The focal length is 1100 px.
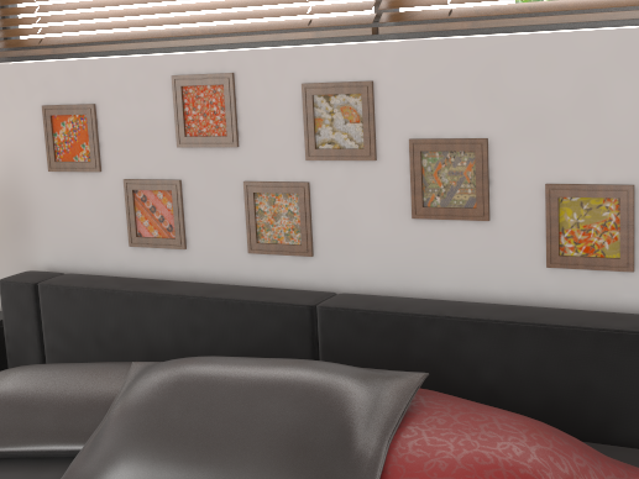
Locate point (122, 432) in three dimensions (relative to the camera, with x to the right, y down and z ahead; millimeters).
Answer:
(-415, 408, 2292)

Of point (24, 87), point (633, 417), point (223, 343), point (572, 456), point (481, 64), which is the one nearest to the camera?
point (572, 456)

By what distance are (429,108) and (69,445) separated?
1.17 meters

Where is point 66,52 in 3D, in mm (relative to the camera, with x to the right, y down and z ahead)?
(-821, -607, 3517)

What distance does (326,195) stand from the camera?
2.87 metres

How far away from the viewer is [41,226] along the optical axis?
336cm

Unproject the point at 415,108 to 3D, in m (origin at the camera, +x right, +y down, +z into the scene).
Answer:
(0.24, -0.32, 2.71)

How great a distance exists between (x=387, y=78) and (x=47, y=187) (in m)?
1.18

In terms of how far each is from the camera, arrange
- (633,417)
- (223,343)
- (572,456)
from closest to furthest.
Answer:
(572,456)
(633,417)
(223,343)

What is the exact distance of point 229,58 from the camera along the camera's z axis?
9.62 ft

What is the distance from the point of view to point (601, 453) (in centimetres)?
217

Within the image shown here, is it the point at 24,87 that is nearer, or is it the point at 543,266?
the point at 543,266

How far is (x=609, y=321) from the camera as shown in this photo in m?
2.44

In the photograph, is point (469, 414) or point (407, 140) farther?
point (407, 140)

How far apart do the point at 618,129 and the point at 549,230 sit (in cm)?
28

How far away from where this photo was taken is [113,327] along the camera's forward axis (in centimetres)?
306

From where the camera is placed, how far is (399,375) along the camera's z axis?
233 centimetres

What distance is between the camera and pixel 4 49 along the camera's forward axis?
3.70 metres

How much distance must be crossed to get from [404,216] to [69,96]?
3.63ft

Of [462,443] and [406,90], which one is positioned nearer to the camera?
[462,443]

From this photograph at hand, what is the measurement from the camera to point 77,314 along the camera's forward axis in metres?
3.11

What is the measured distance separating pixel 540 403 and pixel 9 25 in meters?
2.18

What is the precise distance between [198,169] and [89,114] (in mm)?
398
